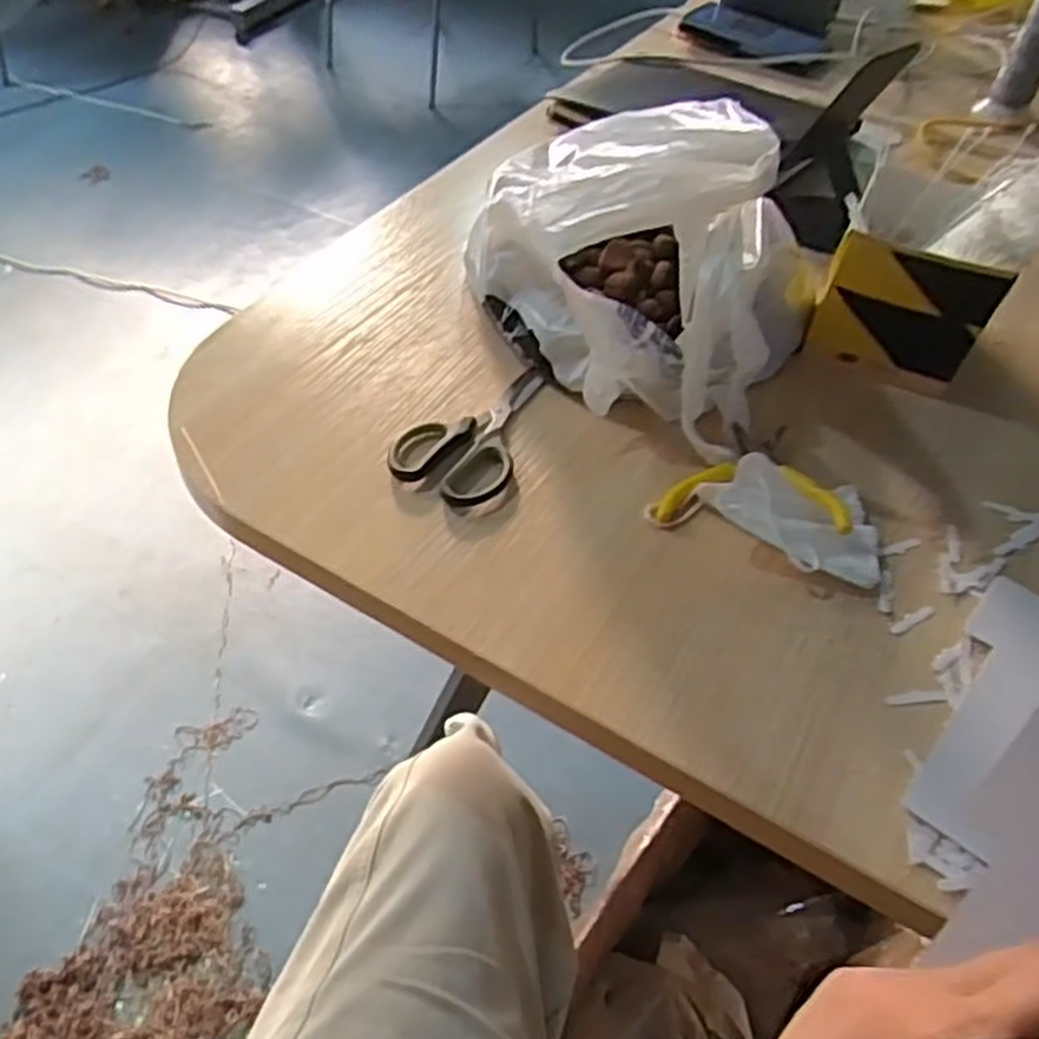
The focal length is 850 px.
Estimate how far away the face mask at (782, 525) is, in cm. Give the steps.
Endpoints: (652, 506), (882, 581)
Actual size ≈ 14.3 cm
Size in the image = √((882 - 652)² + (581 - 506)²) = 242 px
Depth = focal length × actual size / size in the image = 850 × 14.3 / 242 = 50.2 cm
